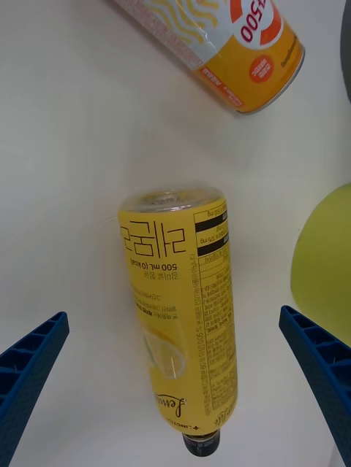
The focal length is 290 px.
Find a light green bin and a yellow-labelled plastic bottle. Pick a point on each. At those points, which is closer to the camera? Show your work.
Light green bin: at (326, 255), depth ≈ 24.3 cm
Yellow-labelled plastic bottle: at (180, 306), depth ≈ 15.6 cm
Comparison: 15.6 < 24.3
Answer: yellow-labelled plastic bottle
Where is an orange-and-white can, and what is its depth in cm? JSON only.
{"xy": [227, 44], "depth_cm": 14.6}
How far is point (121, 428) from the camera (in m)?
0.24
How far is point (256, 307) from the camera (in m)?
0.27
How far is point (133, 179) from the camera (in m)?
0.19
